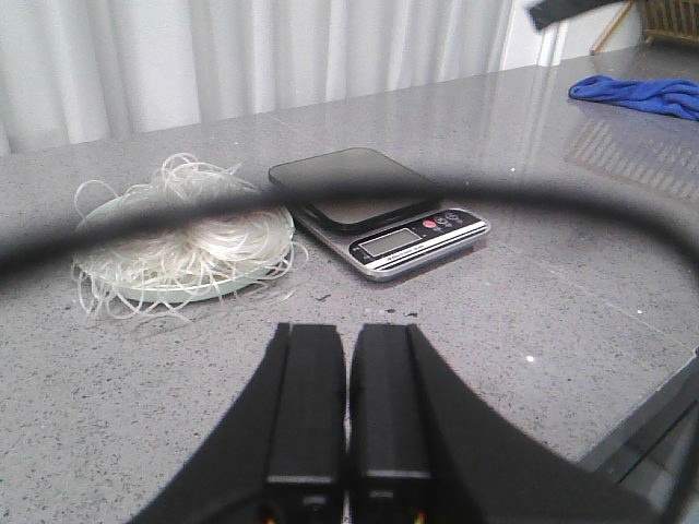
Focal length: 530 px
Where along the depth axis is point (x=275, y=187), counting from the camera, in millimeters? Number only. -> 546
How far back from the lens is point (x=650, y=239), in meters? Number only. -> 0.528
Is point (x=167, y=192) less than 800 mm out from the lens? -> yes
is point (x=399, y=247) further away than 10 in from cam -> yes
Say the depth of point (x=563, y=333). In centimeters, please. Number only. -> 40.1
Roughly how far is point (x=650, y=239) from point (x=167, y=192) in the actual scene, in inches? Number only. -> 17.7
